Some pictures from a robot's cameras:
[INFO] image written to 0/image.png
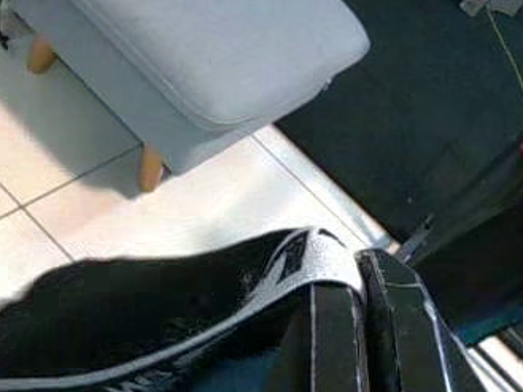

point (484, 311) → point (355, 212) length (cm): 47.3
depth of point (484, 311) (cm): 102.0
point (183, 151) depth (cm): 104.6
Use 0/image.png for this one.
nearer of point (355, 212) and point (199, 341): point (199, 341)
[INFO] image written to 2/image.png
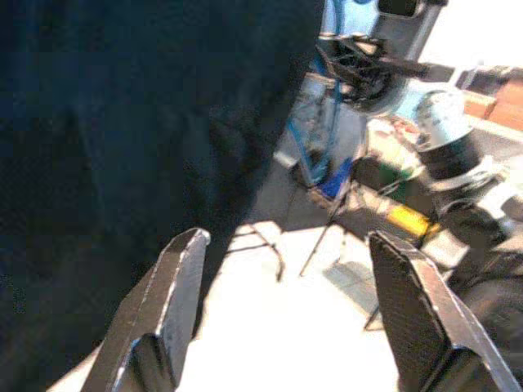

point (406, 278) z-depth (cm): 8.3
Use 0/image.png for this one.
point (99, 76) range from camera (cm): 106.9
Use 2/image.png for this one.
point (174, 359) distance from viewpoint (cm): 7.4
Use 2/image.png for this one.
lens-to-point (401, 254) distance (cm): 8.7
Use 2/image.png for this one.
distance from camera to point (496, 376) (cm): 6.2
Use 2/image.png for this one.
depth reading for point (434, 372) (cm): 7.0
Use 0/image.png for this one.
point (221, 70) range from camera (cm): 97.5
